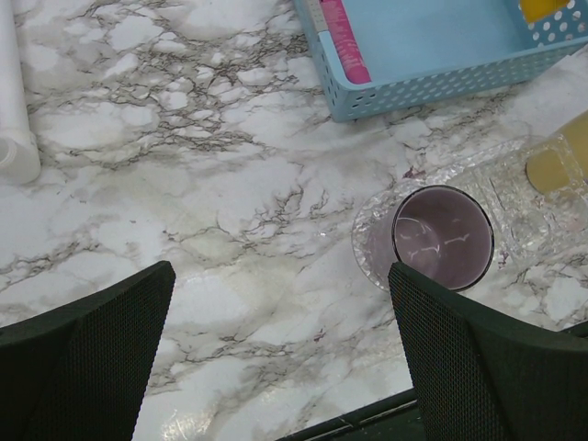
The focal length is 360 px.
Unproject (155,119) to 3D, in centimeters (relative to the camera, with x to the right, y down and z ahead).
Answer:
(-15.2, -11.3, 38.4)

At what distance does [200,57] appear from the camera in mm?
405

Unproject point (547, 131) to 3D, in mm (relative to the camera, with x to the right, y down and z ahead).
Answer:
(302, -112, 430)

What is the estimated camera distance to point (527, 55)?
1.181 feet

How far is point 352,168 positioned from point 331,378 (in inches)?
8.58

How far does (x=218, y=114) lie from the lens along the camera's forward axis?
0.39 metres

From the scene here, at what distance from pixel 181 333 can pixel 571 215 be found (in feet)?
1.46

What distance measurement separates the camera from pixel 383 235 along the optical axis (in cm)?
31.1

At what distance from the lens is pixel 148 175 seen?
371 mm

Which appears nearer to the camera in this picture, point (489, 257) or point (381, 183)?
point (489, 257)

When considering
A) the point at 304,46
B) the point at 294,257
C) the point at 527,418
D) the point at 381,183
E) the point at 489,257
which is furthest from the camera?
the point at 304,46

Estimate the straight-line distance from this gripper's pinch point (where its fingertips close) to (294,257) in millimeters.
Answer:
220

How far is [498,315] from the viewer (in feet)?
0.29

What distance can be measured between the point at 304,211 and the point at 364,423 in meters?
0.21

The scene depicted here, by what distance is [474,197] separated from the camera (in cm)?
40.0

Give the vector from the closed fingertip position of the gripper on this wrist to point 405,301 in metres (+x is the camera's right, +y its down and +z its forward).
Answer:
(0.045, 0.008, -0.022)

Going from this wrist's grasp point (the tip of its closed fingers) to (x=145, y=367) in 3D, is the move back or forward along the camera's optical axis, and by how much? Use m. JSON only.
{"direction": "back", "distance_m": 0.027}

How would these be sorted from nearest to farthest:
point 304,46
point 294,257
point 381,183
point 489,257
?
point 489,257, point 294,257, point 381,183, point 304,46

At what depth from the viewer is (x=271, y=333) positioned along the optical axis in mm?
351

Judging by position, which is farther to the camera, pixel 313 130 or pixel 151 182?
pixel 313 130

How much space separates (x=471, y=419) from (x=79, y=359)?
0.303ft

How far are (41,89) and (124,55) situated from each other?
3.65 inches

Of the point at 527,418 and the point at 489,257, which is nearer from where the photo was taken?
the point at 527,418

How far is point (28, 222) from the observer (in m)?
0.35

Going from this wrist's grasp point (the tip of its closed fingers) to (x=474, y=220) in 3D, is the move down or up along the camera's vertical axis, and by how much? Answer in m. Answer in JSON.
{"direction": "up", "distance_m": 0.023}

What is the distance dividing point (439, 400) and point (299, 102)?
36.1 cm

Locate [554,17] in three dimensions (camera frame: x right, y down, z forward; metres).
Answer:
(0.291, -0.234, 0.404)
